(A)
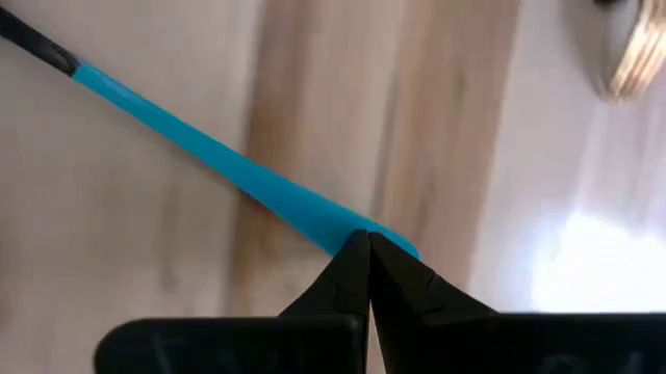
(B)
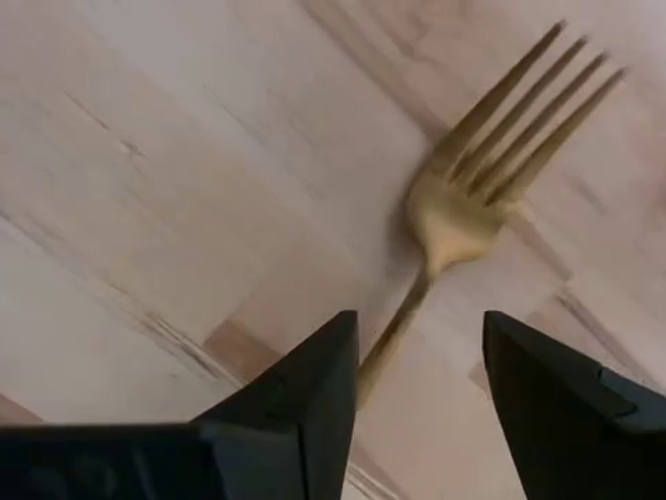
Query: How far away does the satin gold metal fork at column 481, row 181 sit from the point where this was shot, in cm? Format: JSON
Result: {"answer_cm": 11.8}
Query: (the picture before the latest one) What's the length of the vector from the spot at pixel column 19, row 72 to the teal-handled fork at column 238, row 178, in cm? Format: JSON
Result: {"answer_cm": 5.1}
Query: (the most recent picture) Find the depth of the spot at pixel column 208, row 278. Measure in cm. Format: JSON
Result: {"answer_cm": 12.5}
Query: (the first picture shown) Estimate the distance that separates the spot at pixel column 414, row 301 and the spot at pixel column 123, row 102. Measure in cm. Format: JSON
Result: {"answer_cm": 7.8}
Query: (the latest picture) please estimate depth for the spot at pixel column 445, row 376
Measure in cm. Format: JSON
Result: {"answer_cm": 13.6}
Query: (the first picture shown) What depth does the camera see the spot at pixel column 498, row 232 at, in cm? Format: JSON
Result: {"answer_cm": 11.0}
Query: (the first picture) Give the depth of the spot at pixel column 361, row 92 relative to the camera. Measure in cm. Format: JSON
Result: {"answer_cm": 9.3}
